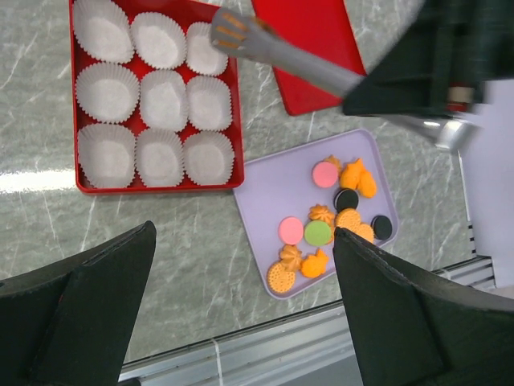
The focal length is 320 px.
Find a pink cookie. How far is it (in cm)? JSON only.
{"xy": [291, 227], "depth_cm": 50.5}
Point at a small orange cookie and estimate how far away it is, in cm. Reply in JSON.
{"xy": [281, 281], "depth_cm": 48.2}
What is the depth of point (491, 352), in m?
0.05
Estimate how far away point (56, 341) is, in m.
0.08
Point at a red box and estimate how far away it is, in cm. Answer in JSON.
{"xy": [186, 12], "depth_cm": 42.7}
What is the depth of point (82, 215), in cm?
38.7
